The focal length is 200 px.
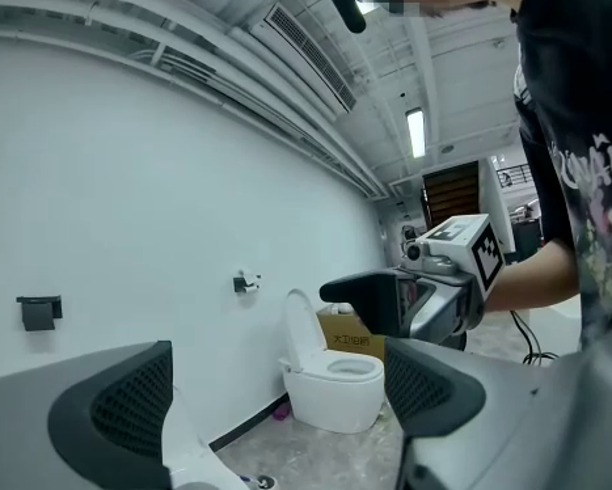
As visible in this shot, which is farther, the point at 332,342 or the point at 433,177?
the point at 433,177

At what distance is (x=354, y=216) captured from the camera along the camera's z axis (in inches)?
137.89

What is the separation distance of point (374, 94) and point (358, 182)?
1735 millimetres

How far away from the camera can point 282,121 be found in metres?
1.812

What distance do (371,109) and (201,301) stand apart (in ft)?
8.841

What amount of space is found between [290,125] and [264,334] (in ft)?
6.612

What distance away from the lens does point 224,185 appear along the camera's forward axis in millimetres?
1338

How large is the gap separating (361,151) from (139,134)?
300.6 cm

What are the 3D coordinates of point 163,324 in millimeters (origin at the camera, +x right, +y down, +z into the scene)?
(-732, 420, 828)

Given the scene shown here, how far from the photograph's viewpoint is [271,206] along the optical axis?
1.734 meters

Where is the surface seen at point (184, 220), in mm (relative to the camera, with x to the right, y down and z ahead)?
(-723, -147, 1039)

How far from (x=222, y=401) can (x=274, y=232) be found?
133.4cm

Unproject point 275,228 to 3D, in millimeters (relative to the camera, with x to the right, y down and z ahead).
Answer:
(-264, -145, 1719)

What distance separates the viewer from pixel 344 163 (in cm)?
266.0

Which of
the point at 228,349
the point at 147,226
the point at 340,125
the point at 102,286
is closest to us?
the point at 102,286

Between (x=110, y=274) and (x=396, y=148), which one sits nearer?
(x=110, y=274)

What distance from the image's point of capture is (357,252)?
328.3 centimetres

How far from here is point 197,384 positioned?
888 millimetres

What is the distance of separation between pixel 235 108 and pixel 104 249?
57.85 inches

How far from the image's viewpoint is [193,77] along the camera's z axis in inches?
42.17

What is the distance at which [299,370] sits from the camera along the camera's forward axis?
1.145m

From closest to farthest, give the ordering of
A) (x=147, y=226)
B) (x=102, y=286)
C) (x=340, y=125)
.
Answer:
(x=102, y=286)
(x=147, y=226)
(x=340, y=125)

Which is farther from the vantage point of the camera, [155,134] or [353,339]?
[353,339]
